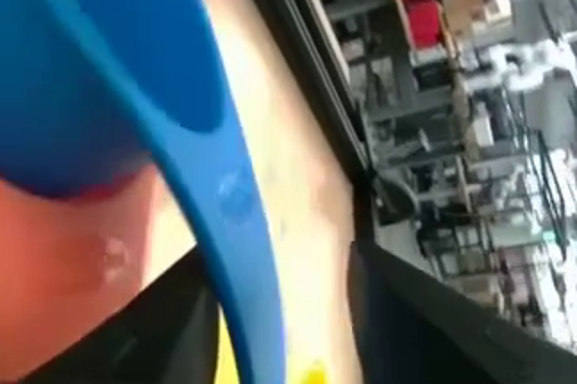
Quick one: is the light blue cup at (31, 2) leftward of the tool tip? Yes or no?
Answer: yes
